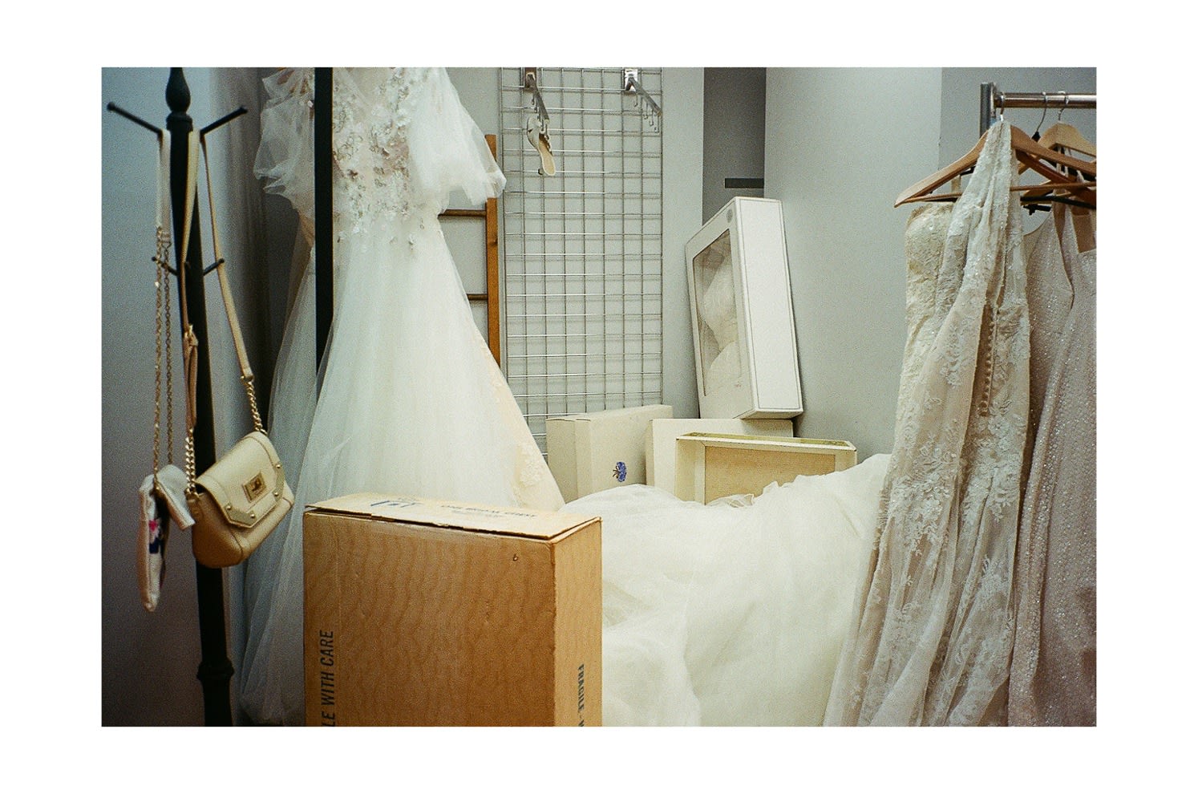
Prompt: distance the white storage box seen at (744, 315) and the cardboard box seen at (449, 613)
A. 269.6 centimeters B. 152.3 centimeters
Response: B. 152.3 centimeters

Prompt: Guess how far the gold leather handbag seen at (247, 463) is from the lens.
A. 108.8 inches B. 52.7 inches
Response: B. 52.7 inches

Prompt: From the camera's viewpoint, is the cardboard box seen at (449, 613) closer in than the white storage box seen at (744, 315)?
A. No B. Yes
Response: B. Yes

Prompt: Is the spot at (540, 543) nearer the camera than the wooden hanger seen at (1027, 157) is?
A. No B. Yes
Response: B. Yes

